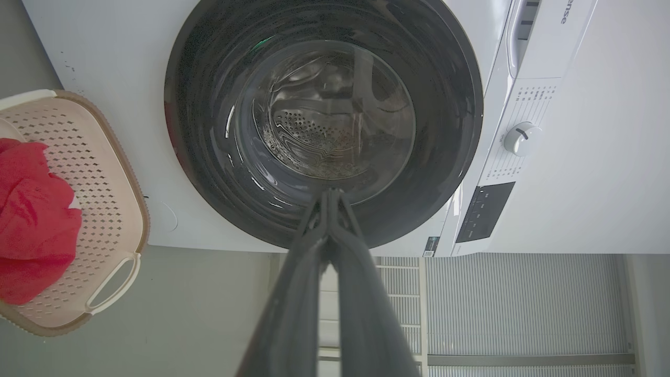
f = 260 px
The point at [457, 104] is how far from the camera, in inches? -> 14.7 inches
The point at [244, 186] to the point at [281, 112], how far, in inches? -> 6.1 inches
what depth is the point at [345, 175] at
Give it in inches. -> 20.9 inches
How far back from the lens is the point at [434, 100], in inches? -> 15.0 inches
